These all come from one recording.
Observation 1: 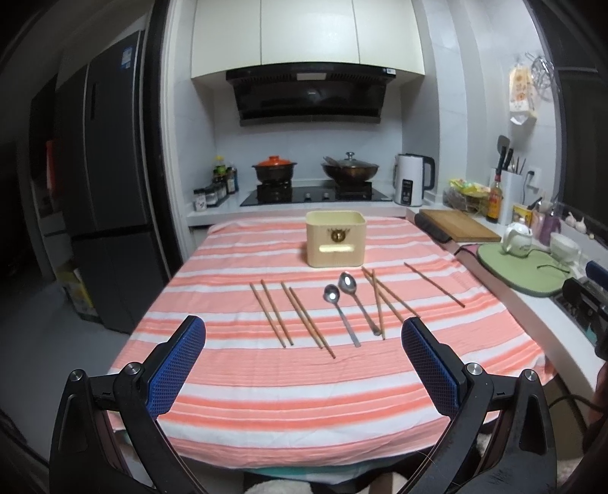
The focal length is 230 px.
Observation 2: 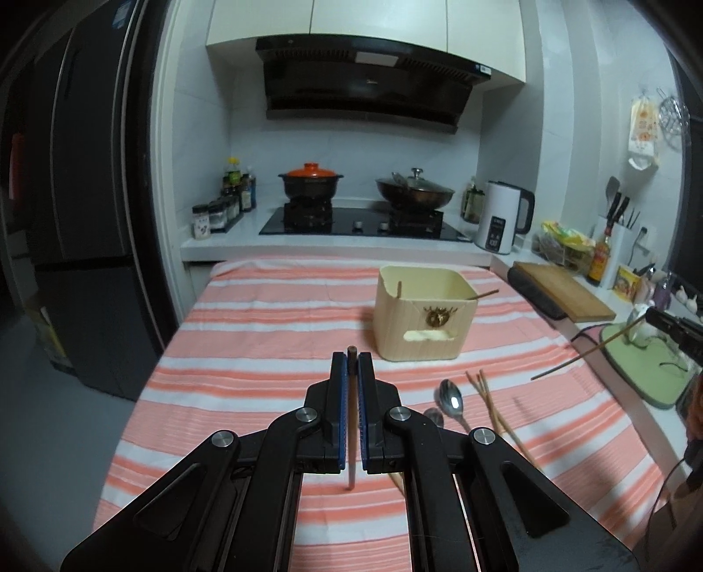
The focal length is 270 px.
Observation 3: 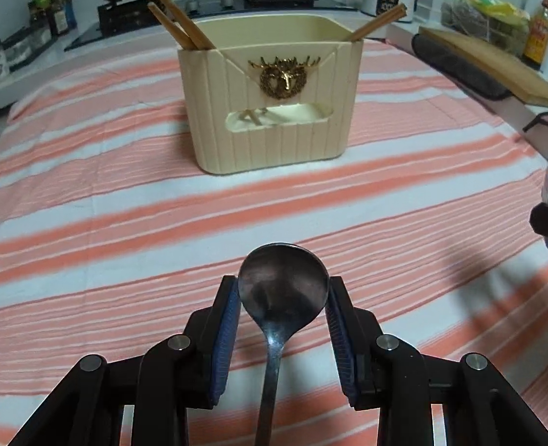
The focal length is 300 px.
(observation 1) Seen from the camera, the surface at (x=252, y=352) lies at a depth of 38.5 cm.
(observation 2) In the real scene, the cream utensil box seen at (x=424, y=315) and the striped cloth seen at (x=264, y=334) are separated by 29.3 cm, point to point.
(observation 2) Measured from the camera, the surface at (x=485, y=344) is 50.1 cm away.
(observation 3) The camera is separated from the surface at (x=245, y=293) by 10.8 cm.
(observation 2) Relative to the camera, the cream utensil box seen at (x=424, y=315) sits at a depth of 41.2 cm.
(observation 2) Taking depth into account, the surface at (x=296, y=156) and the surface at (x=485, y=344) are 113.9 cm apart.
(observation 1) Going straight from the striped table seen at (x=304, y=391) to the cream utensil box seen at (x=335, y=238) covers 40.2 cm.
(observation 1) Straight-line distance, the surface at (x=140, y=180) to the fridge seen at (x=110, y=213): 30.7 cm.
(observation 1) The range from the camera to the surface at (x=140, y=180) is 87.3 cm.
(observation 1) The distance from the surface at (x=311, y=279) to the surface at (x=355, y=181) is 77.1 cm.
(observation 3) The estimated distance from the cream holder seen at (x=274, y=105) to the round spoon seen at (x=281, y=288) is 18.4 cm.
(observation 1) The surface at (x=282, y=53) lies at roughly 86.7 cm from the camera.
